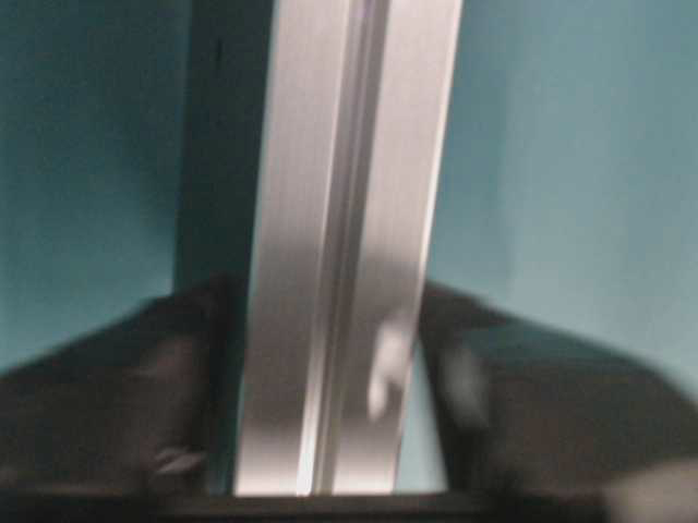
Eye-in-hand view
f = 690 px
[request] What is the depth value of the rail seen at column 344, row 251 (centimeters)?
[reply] 12.0 cm
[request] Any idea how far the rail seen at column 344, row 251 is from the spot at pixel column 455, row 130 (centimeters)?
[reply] 6.9 cm
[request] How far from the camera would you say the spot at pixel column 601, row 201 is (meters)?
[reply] 0.180 m
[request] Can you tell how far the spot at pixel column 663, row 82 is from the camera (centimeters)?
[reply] 17.5 cm
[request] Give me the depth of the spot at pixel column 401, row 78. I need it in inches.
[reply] 4.4 in
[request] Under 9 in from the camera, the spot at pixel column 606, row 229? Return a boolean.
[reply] true
